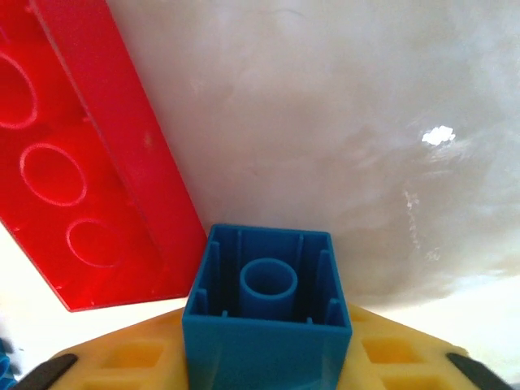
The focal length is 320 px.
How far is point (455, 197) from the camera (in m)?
0.076
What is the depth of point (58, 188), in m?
0.061
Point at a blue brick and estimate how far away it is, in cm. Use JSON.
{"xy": [266, 321], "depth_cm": 6.1}
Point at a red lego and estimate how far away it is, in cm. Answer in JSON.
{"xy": [96, 206], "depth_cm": 6.2}
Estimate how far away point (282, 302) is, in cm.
7.0
